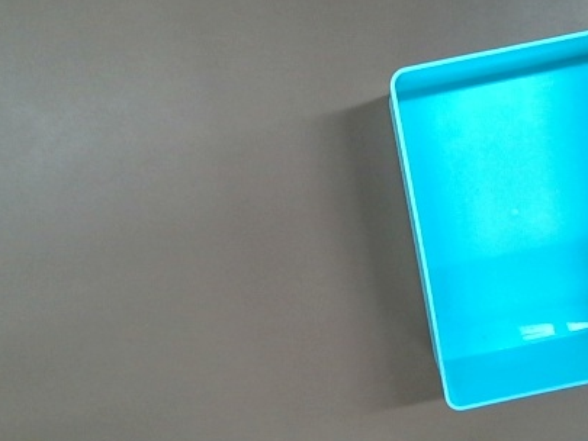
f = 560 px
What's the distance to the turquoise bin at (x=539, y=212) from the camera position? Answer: The depth is 59.0 centimeters.
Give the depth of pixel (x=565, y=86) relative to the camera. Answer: Approximately 57.6 centimeters.
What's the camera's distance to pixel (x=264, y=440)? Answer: It's about 63.4 centimeters away.
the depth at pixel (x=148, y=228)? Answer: I'd say 61.5 centimeters.
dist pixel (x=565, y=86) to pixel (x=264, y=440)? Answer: I get 50.9 centimeters.
